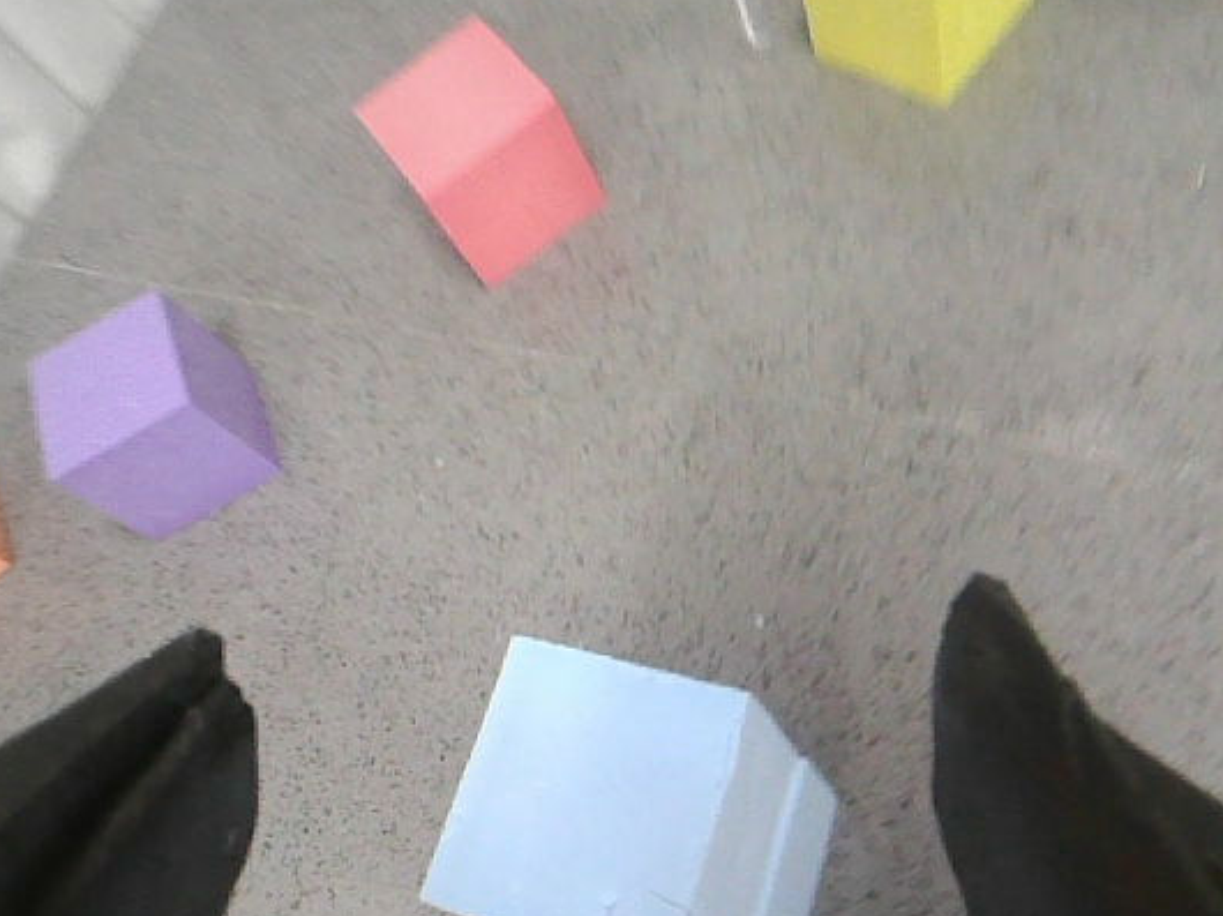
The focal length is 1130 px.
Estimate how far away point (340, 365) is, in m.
0.473
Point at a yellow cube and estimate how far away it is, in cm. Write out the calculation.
Location: (910, 26)
Edge pixels: (813, 36), (1002, 36)
Span in pixels = 1002 − 813 = 189 px
Physical span ≈ 7.1 cm
Distance = focal length × physical span ÷ span in pixels = 1130 × 7.1 ÷ 189 = 42.4 cm
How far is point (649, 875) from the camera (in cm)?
23.0
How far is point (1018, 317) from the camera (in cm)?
38.7
